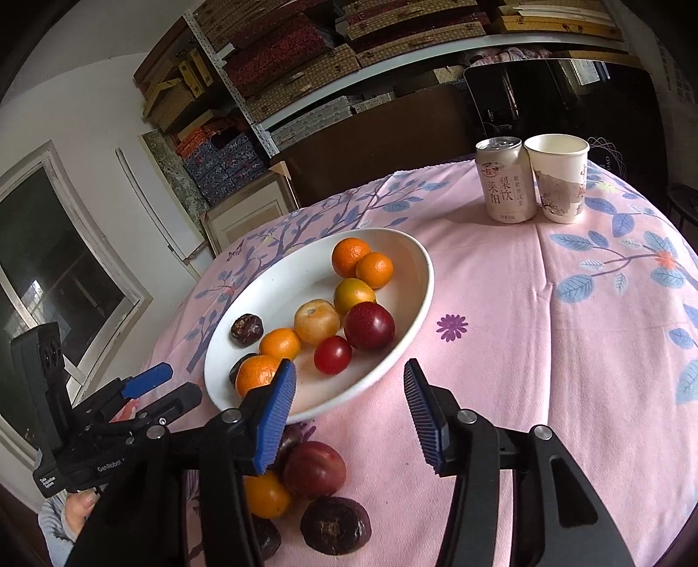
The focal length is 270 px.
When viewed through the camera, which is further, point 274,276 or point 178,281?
point 178,281

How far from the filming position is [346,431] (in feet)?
0.58

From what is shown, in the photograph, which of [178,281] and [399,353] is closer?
[399,353]

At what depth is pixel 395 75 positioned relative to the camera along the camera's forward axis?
851 mm

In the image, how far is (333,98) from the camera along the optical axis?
3.102 feet

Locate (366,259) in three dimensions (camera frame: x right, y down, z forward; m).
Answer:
(0.014, -0.037, 0.258)

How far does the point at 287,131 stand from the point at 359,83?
40.1 centimetres

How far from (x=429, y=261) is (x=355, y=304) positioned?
0.07 m

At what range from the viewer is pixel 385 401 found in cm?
18.2

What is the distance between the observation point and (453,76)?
0.76m

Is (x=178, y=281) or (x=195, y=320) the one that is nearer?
(x=195, y=320)

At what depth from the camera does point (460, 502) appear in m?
0.04

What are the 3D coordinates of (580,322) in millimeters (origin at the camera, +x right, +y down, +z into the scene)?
(166, 18, 142)

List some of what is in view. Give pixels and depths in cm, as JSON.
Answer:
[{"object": "drink can", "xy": [506, 183], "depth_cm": 22.7}, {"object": "dark chestnut", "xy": [336, 526], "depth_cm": 10.9}, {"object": "red plum", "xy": [314, 469], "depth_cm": 13.1}, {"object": "small red tomato", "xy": [333, 354], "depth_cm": 19.7}, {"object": "paper cup", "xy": [561, 179], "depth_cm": 18.0}]

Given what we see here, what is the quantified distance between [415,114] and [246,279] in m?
0.88

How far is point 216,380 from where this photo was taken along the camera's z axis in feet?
0.78

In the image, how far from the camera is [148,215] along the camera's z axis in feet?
3.61

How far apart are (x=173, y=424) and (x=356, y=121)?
112.8 centimetres
